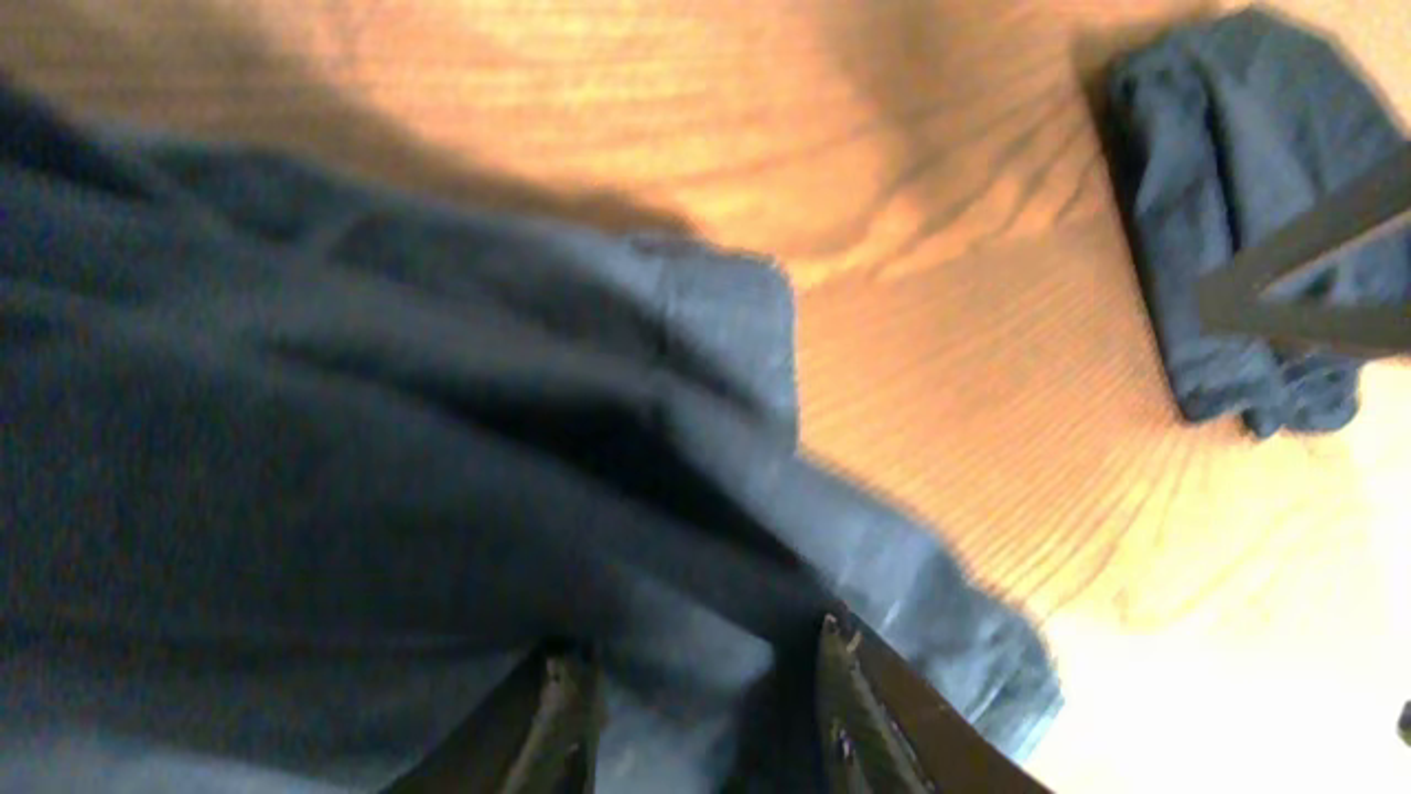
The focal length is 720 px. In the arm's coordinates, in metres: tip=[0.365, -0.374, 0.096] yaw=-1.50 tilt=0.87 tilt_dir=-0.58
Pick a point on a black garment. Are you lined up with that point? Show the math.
Black garment: at (389, 415)
Spot straight below the gripper: (530, 613)
Offset right in the image ≈ -0.028 m
Offset up in the image ≈ 0.038 m
Image right, in the arm's axes = (cos(yaw), sin(yaw)) = (cos(-1.50), sin(-1.50)) = (0.071, -0.997)
Image up, in the arm's axes = (-sin(yaw), cos(yaw)) = (0.997, 0.071)
Move = offset right * image right + offset up * image up = -0.028 * (0.071, -0.997) + 0.038 * (0.997, 0.071) = (0.036, 0.031) m
New position = tip + move = (0.365, -0.374) + (0.036, 0.031) = (0.401, -0.343) m
Distance to move = sqrt(0.036^2 + 0.031^2) = 0.048 m
Lined up (within 0.02 m)? 0.048 >= 0.02, so no
